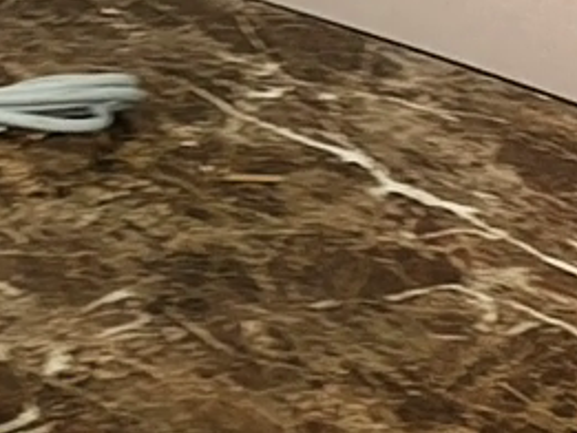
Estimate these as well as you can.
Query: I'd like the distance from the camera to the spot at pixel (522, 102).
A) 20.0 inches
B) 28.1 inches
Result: A
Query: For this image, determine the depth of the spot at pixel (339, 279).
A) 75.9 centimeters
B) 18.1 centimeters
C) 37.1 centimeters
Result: C
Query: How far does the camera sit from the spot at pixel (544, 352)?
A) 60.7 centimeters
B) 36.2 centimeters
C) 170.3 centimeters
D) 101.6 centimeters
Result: B
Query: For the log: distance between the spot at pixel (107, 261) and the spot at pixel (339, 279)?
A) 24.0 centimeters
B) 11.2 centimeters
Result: B
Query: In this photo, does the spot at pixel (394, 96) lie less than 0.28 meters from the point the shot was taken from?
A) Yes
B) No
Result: B
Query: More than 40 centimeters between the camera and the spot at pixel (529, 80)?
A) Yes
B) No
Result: A
